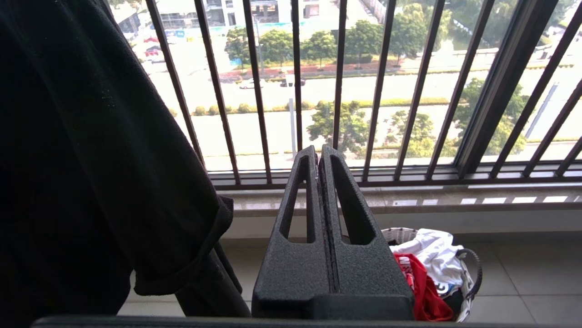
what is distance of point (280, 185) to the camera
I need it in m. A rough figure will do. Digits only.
1.22
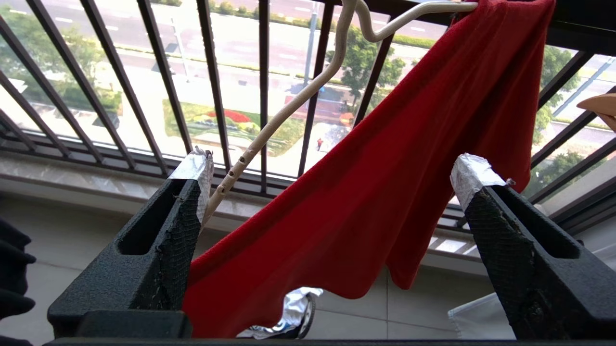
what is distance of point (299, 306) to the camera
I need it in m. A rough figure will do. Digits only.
0.94
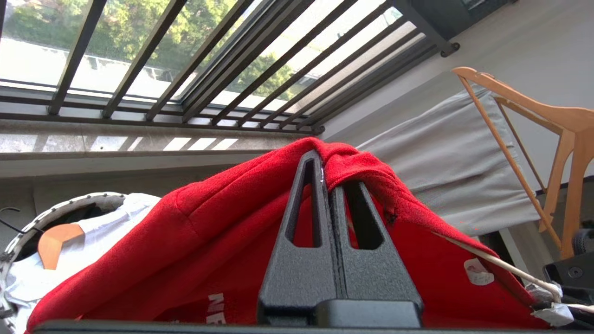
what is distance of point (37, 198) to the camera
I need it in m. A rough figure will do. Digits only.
1.01
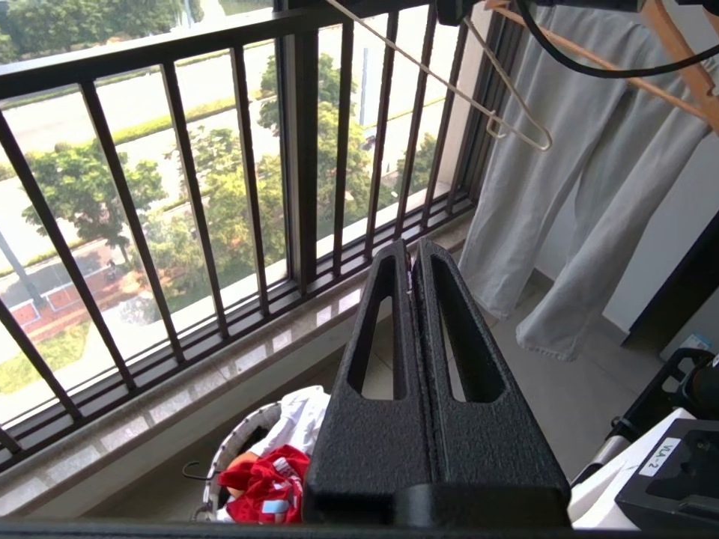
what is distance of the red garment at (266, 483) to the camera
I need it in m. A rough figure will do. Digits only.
0.99
